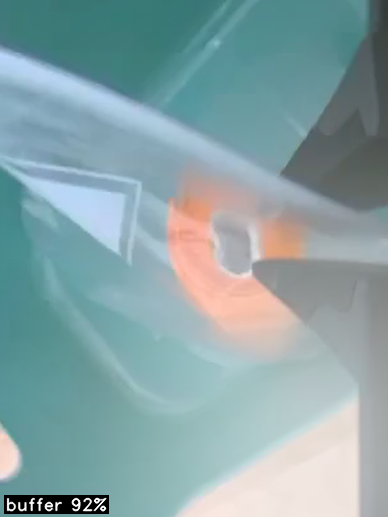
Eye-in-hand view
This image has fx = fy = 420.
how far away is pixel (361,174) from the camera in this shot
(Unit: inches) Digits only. 2.8
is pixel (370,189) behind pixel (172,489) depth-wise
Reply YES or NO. NO.
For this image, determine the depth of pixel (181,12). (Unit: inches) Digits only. 7.8
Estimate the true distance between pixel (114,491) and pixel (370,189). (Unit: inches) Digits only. 7.2
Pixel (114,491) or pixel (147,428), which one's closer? pixel (114,491)
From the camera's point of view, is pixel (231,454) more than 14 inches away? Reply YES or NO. NO.
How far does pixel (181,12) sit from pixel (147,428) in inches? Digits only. 8.5
